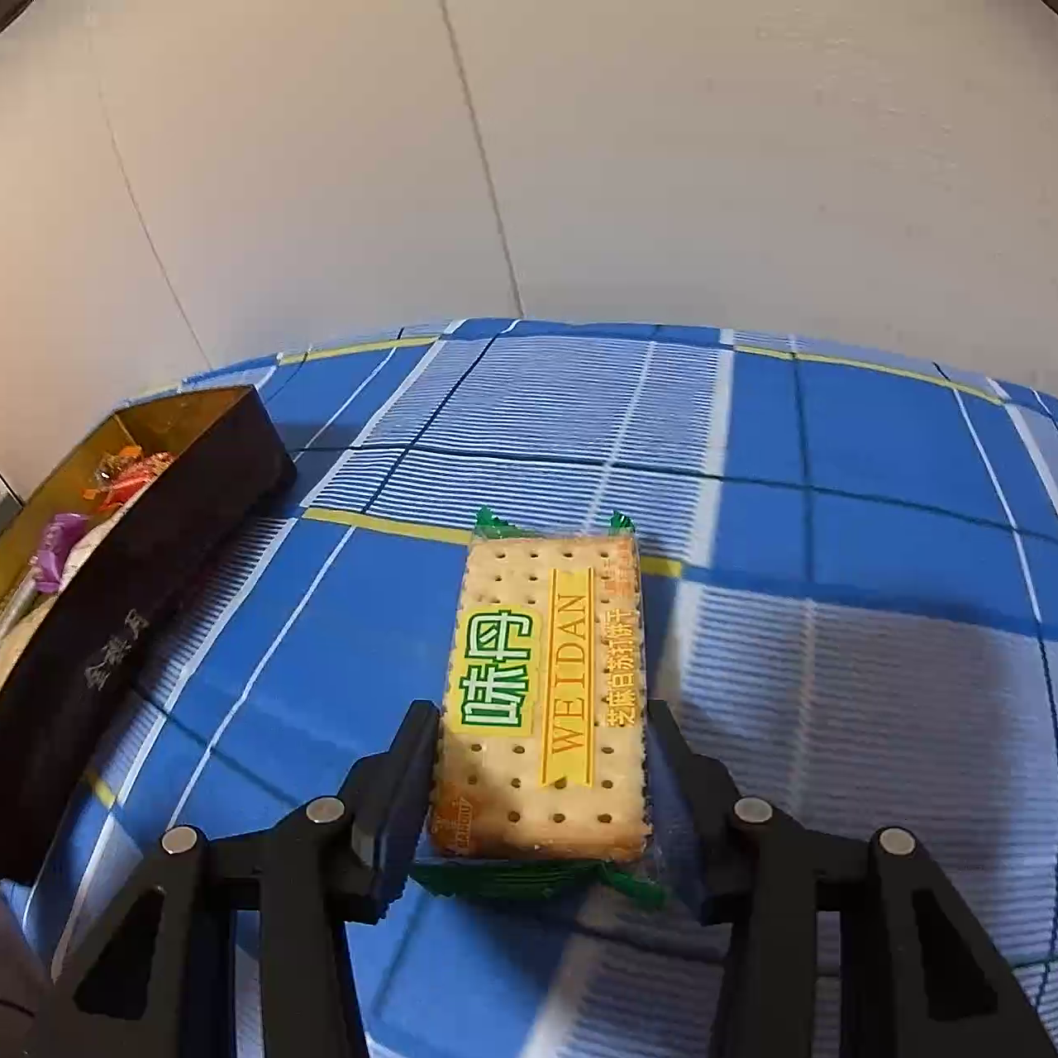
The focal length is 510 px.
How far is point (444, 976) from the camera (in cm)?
9.2
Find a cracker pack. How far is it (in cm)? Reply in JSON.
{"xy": [549, 687], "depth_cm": 11.4}
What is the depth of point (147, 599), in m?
0.172
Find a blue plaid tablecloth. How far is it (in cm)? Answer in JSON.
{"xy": [879, 579], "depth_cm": 13.8}
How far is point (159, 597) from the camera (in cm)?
17.8
